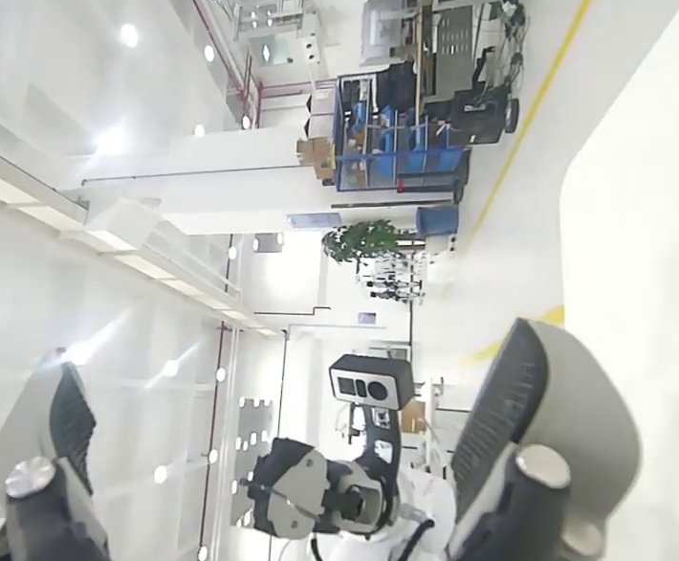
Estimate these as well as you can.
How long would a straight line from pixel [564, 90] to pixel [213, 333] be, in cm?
668.8
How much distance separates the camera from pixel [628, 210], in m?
0.489
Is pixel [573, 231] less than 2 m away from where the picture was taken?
yes
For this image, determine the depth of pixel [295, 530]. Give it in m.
0.254
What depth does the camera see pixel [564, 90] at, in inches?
109.2
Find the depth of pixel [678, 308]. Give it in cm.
39.0
